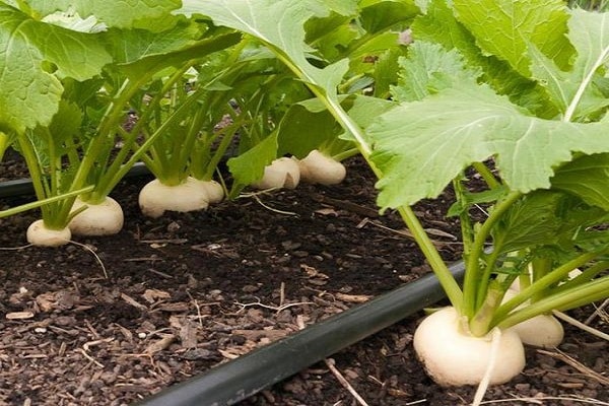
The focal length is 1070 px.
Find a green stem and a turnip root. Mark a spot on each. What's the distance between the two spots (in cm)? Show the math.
Green stem: pixel (403, 210), depth ≈ 68.7 cm
Turnip root: pixel (465, 351), depth ≈ 67.0 cm
Gap across the image ≈ 9.5 cm
Depth gap = 68.7 − 67.0 = 1.7 cm
Straight-line distance = √(gap across the image² + depth gap²) = √(9.5² + 1.7²) = 9.7 cm
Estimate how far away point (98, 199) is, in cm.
86.4
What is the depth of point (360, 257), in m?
0.873
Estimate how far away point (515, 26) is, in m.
0.683
